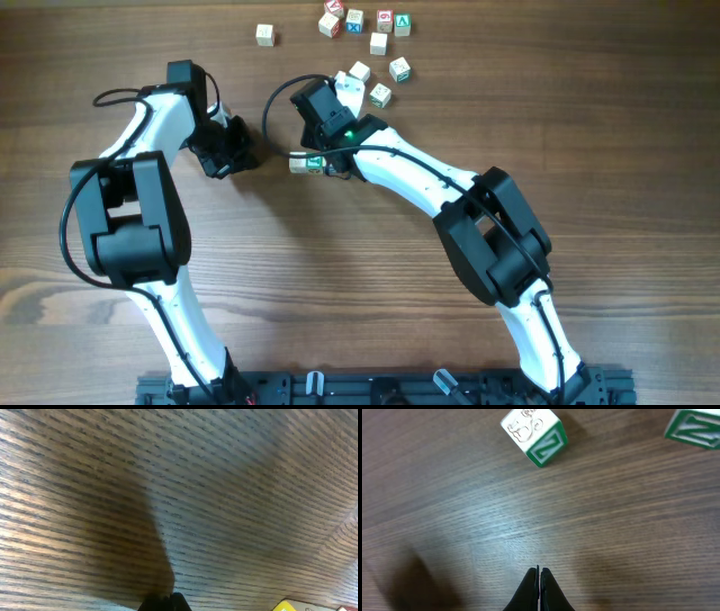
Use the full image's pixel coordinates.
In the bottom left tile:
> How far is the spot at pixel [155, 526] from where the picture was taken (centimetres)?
Looks like 8.0 cm.
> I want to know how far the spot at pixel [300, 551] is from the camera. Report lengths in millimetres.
That's 116 mm.
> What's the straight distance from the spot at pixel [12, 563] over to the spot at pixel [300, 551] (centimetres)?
I'd say 10.6 cm.
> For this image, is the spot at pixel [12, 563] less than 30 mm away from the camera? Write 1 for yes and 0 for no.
0
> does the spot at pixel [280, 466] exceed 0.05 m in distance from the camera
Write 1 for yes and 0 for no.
1
